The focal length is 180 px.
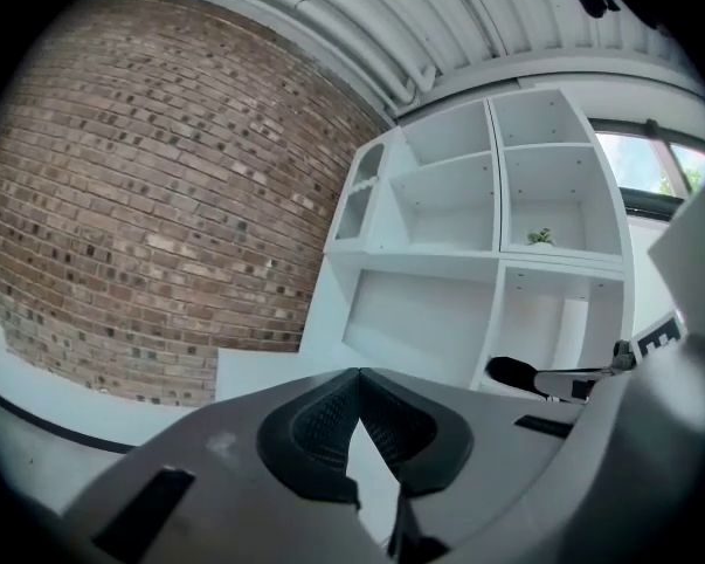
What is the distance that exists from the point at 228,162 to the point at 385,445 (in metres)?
0.951

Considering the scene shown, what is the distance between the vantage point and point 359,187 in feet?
2.396

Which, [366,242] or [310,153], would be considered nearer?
[366,242]

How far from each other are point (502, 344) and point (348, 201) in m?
0.835

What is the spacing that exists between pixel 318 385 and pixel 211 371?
90.5cm

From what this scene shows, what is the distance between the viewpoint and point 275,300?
81.1 centimetres

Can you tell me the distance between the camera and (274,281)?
79.8 cm

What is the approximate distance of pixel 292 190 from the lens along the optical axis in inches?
31.01

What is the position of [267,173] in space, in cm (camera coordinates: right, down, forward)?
(-39.2, -49.7, 69.4)

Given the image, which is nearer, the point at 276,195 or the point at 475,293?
the point at 475,293

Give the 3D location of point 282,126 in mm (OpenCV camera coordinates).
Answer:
(-350, -770, 680)

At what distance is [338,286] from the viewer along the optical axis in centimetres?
87.0

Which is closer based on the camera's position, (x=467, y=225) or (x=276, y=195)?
(x=467, y=225)

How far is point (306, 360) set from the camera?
733 millimetres

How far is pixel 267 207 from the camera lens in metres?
0.725

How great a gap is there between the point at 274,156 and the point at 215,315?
30.22 inches

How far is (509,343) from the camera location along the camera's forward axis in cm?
45.8

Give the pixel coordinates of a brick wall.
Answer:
[130,219]
